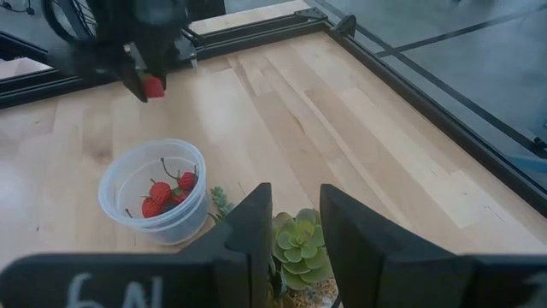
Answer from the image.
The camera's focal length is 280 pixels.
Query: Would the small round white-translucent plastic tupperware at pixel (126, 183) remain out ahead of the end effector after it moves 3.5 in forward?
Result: Yes
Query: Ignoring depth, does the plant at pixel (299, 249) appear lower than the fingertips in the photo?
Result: Yes
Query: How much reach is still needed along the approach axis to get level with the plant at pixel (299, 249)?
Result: 0.095 m
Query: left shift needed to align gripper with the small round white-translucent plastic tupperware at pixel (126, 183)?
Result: Yes
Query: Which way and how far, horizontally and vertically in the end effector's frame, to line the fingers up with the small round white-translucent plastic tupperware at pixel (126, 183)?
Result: Left: 0.171 m and down: 0.080 m
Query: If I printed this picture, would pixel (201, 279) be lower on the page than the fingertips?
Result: Yes
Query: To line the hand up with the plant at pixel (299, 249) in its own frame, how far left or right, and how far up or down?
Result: Right: 0.012 m and down: 0.102 m
